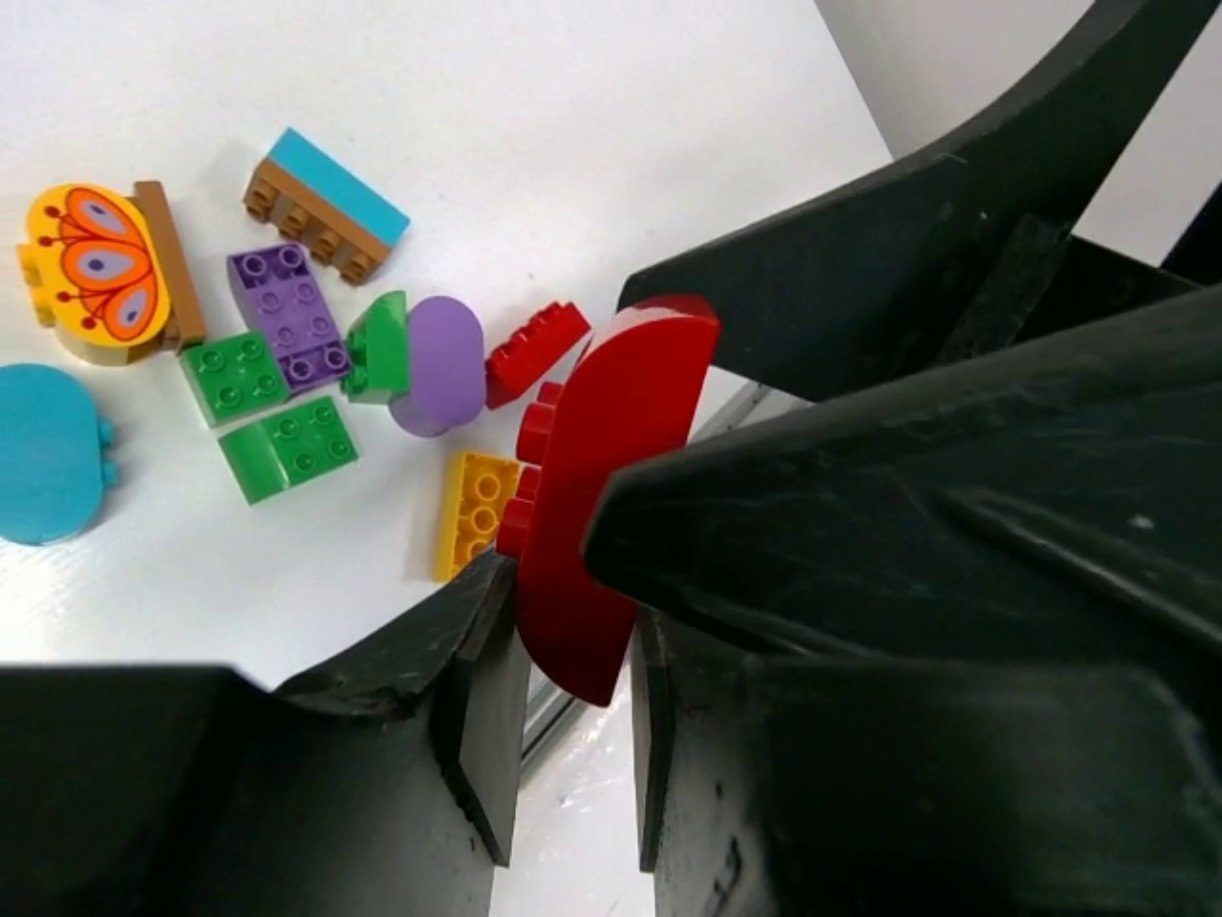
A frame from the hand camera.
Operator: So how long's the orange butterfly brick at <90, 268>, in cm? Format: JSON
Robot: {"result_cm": 6.6}
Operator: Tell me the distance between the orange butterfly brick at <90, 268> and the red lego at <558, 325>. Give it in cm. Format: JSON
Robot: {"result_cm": 20.3}
